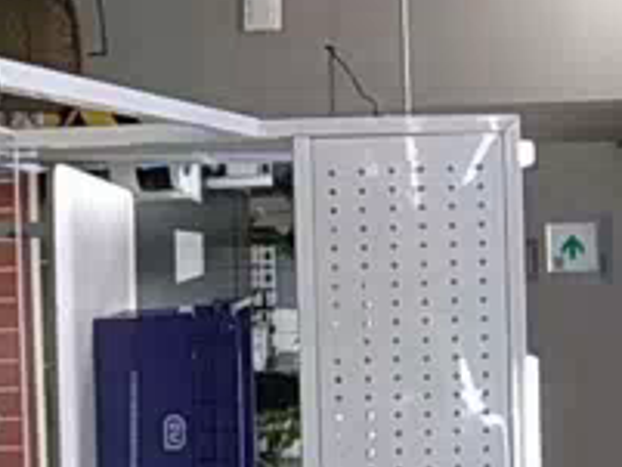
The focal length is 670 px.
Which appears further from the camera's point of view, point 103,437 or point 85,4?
point 85,4

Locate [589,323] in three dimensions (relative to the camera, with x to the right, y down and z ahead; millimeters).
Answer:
(1364, 446, 3410)

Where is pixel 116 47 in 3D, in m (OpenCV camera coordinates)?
(-0.676, -0.641, 2.284)

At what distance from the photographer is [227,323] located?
1429 mm

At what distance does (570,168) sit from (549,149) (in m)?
0.133

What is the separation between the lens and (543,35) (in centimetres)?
228.6

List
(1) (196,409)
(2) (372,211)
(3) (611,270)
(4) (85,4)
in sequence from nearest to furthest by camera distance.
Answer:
1. (2) (372,211)
2. (1) (196,409)
3. (4) (85,4)
4. (3) (611,270)

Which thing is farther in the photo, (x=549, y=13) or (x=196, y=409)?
(x=549, y=13)

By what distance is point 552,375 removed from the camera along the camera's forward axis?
3.522 metres

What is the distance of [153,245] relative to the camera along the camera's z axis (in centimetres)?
318.3

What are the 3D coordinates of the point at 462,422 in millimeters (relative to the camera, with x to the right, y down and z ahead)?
(124, 156, 560)

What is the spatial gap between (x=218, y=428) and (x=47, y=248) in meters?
0.522

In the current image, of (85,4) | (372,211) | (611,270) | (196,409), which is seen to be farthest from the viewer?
(611,270)

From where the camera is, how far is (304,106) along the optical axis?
7.446 ft

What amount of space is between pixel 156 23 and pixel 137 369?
1.334 meters

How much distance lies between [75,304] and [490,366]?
101.9 centimetres

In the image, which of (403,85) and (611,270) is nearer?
(403,85)

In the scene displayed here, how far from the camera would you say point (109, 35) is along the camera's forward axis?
228.5 cm

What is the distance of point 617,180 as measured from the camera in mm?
3150

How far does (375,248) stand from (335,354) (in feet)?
0.302

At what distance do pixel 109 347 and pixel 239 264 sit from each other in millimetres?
2521

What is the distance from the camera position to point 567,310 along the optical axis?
11.216 ft

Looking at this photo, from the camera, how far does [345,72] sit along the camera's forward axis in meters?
2.268
